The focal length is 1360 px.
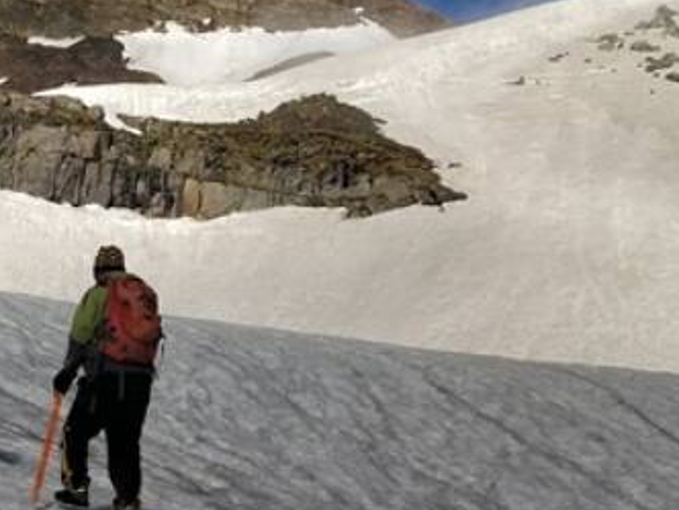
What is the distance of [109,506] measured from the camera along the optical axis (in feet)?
40.7

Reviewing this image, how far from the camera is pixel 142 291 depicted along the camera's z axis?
36.3 ft

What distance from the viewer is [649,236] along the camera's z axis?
69717 mm

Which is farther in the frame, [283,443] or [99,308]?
[283,443]

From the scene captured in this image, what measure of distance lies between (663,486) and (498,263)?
148 feet

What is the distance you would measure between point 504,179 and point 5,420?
62.9m

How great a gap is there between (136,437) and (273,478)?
719cm

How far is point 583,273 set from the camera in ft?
216

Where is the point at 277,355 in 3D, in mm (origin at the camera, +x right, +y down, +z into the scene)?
(-1195, 1876, 25667)

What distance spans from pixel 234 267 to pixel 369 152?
13583mm

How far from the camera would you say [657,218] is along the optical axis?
7180 centimetres

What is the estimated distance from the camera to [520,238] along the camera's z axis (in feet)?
229

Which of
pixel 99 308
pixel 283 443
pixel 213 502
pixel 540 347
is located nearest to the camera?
pixel 99 308

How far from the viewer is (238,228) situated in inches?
2961

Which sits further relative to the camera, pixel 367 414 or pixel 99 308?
pixel 367 414

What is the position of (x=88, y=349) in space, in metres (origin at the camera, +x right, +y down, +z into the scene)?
(-2.07, 0.78, 11.11)

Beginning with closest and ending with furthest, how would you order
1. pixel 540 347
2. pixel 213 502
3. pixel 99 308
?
pixel 99 308
pixel 213 502
pixel 540 347

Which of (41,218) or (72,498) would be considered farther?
(41,218)

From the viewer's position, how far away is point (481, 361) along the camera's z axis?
3053 centimetres

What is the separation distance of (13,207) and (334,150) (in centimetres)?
1896

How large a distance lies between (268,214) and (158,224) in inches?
246

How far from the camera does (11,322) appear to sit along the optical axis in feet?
81.3

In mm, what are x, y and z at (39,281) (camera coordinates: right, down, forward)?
(-14965, 1359, 66853)
